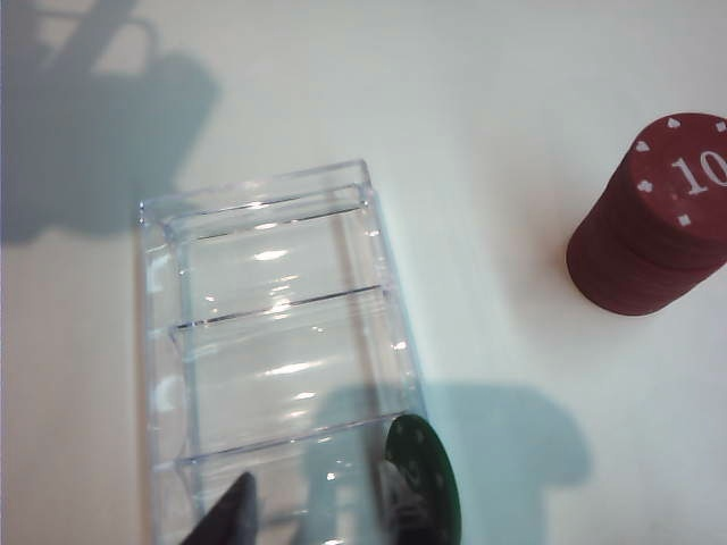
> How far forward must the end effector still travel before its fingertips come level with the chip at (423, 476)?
approx. 2.2 cm
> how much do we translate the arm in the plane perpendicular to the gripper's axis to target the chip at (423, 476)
right: 2.2 cm, down: 3.0 cm
